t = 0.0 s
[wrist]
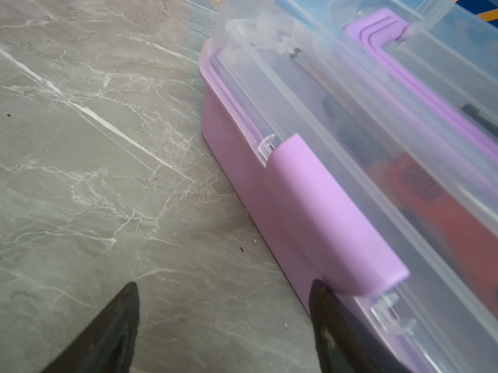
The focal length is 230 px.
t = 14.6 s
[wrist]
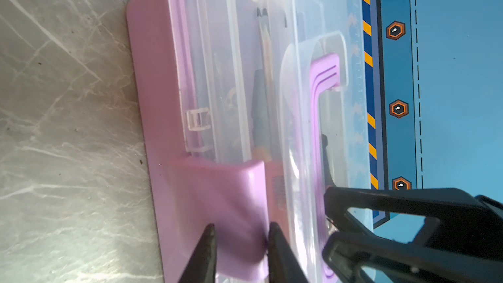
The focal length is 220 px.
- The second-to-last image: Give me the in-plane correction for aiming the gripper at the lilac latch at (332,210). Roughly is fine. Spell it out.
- thirty-nine millimetres to the right; thirty-seven millimetres up
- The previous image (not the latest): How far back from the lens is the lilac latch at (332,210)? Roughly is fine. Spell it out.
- eighty-two millimetres
